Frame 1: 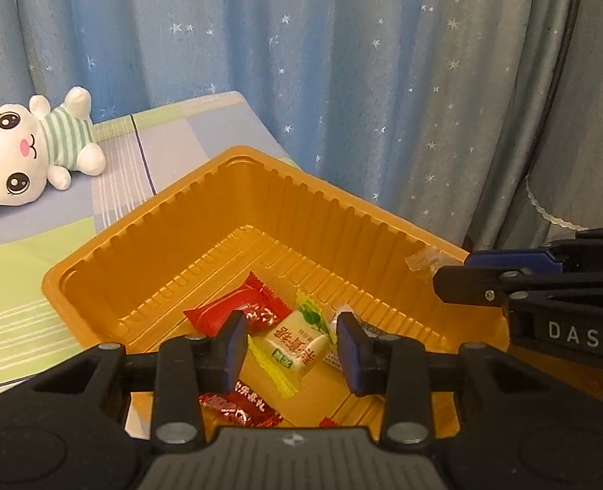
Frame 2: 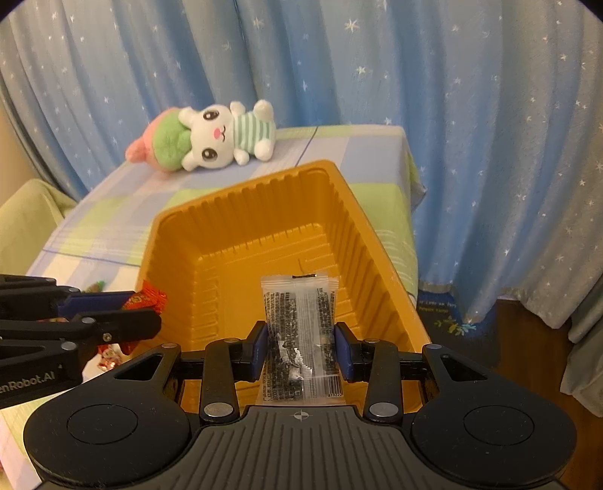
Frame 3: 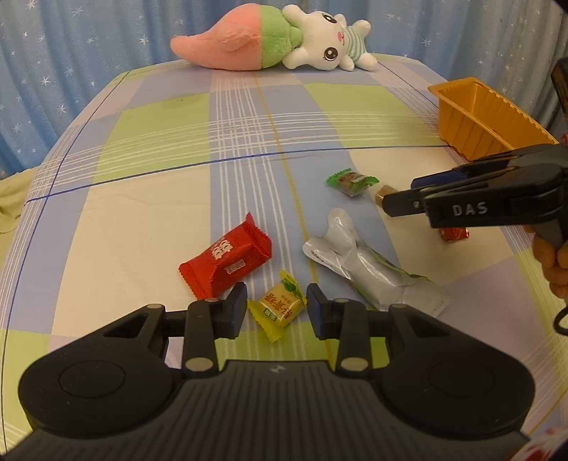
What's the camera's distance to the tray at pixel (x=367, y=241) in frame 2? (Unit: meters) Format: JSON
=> {"answer_m": 0.206}
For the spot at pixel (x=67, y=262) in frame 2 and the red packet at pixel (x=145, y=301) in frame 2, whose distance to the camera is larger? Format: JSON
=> {"answer": "spot at pixel (x=67, y=262) in frame 2"}
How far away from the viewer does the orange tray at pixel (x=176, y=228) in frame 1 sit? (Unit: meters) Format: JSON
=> {"answer_m": 0.311}
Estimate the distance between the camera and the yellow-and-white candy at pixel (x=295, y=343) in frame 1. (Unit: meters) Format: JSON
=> {"answer_m": 0.261}
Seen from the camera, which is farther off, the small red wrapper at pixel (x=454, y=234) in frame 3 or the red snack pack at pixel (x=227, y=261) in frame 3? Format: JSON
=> {"answer": "small red wrapper"}
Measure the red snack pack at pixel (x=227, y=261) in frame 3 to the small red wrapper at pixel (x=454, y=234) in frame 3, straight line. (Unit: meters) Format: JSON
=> {"answer_m": 0.190}
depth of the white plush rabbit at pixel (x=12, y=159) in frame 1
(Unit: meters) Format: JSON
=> {"answer_m": 0.348}
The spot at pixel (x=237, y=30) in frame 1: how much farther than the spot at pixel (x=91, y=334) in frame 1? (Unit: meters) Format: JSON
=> {"answer_m": 0.405}
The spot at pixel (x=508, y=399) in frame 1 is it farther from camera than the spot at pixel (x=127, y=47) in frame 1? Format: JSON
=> {"answer": false}
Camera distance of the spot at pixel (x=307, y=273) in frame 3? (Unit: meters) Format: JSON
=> {"answer_m": 0.190}
